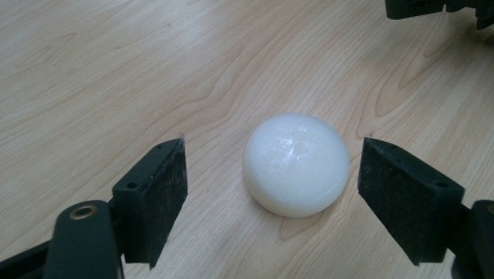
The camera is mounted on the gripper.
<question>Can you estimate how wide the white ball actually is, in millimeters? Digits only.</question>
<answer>64</answer>
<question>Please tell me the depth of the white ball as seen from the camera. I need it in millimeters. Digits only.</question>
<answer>147</answer>
